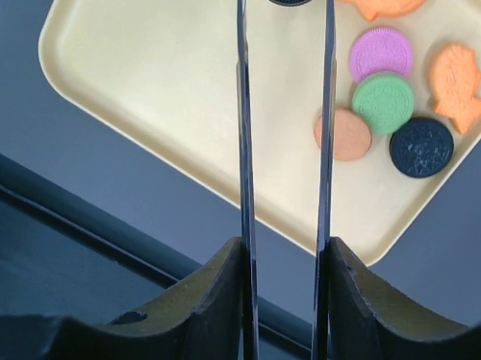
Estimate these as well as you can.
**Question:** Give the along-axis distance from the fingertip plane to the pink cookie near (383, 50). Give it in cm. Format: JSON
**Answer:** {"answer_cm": 16.7}

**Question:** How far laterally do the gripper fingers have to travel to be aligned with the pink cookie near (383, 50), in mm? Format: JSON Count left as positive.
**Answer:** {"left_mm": -66}

